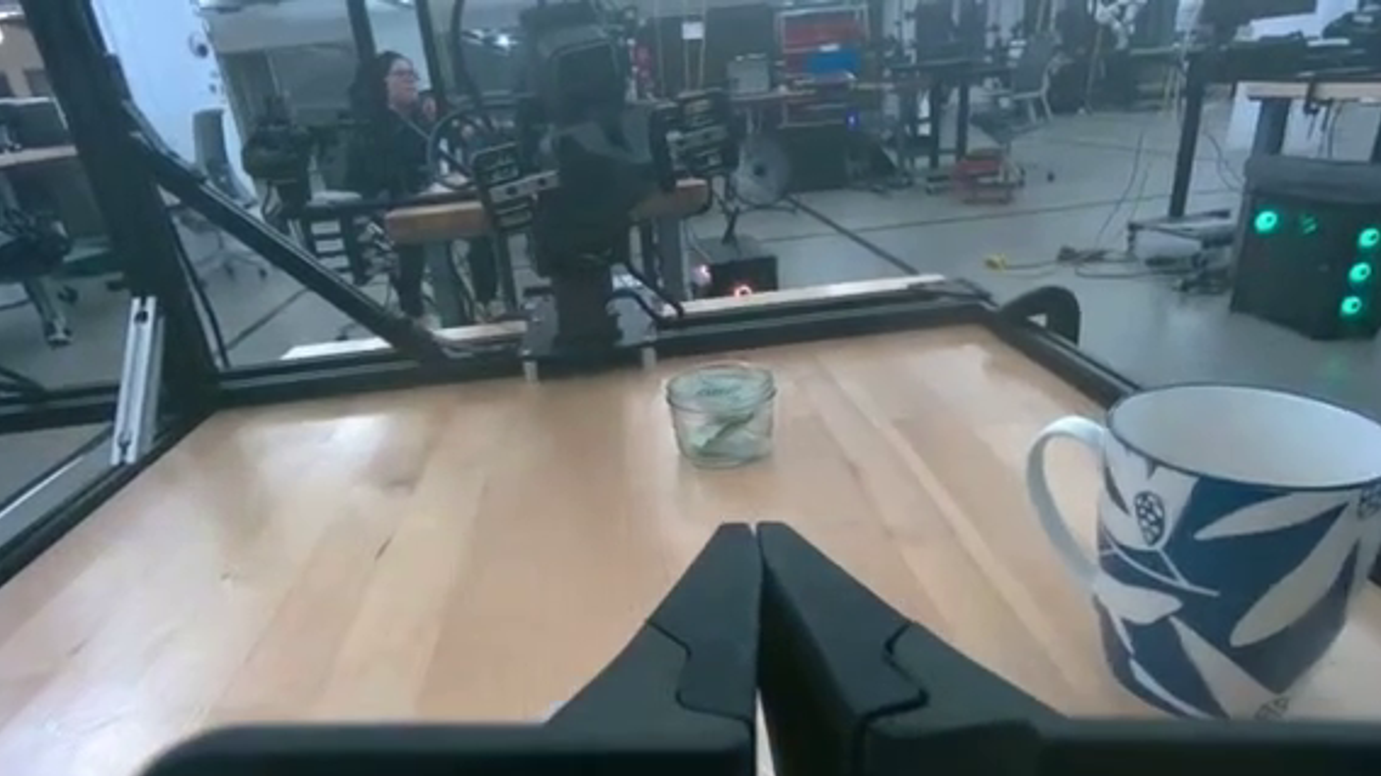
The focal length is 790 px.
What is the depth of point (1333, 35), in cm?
309.0
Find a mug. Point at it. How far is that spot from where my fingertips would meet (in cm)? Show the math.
Where the fingertips would meet: at (761, 573), depth ~ 10.9 cm
Mug: at (1233, 587), depth ~ 25.3 cm
Forward = object depth - fingertip depth = 25.3 - 10.9 = 14.4 cm
Right of the fingertips ~ 16.7 cm
Down from the fingertips ~ 3.0 cm
Straight-line distance = sqrt(forward**2 + right**2 + down**2) = sqrt(14.4**2 + 16.7**2 + 3.0**2) = 22.3 cm
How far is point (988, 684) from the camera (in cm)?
6.2
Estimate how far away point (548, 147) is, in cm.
52.6
